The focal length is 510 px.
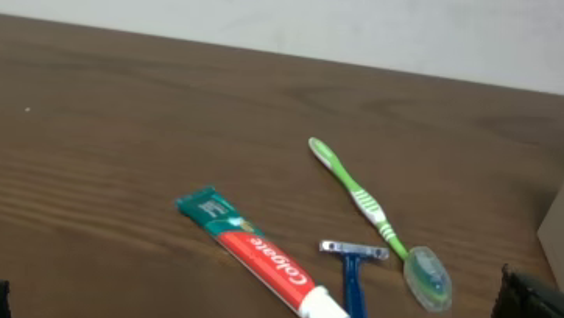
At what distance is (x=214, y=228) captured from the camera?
0.336m

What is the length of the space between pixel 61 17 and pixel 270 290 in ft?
1.608

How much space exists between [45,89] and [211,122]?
172 mm

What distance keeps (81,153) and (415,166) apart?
0.283m

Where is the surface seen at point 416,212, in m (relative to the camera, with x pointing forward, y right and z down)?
(0.400, 0.102, 0.040)

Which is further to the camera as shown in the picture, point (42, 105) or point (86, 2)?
point (86, 2)

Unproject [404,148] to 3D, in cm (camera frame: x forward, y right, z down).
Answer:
(47.5, 11.1, -1.0)

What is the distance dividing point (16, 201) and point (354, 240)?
24.0 cm

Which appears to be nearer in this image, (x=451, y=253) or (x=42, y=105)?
(x=451, y=253)

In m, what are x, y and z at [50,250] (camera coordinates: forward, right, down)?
(0.317, -0.148, 0.058)

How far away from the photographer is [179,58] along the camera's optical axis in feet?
1.901

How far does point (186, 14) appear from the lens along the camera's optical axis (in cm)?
60.7

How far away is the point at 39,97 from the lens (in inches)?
18.43

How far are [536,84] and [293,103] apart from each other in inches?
12.21

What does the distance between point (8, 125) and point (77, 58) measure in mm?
150

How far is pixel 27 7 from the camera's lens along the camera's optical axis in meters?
0.619

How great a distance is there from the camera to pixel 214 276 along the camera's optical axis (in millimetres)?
318

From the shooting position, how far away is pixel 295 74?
579 millimetres

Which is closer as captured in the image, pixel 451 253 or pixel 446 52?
pixel 451 253

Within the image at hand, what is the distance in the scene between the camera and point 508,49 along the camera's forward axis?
1.966ft

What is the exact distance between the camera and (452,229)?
1.271 ft

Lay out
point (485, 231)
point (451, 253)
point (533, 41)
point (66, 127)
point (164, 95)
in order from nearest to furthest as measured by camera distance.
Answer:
point (451, 253) → point (485, 231) → point (66, 127) → point (164, 95) → point (533, 41)

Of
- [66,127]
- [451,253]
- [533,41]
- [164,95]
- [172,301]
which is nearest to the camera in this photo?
[172,301]
